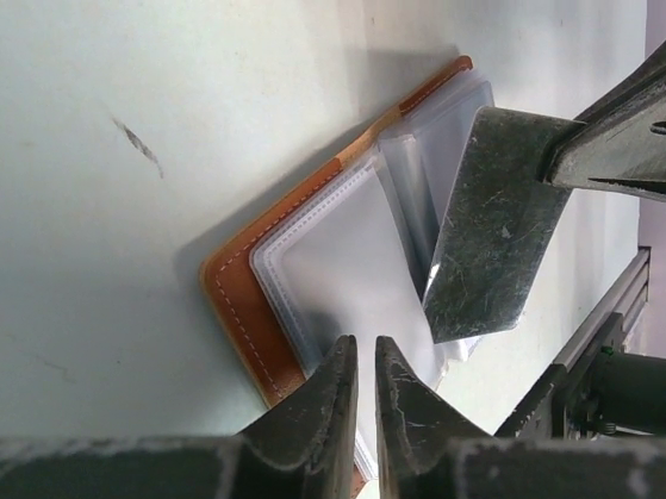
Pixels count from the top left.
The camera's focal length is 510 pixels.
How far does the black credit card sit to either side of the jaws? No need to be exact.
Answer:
0.04 metres right
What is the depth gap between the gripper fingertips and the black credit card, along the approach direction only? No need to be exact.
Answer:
Around 0.05 metres
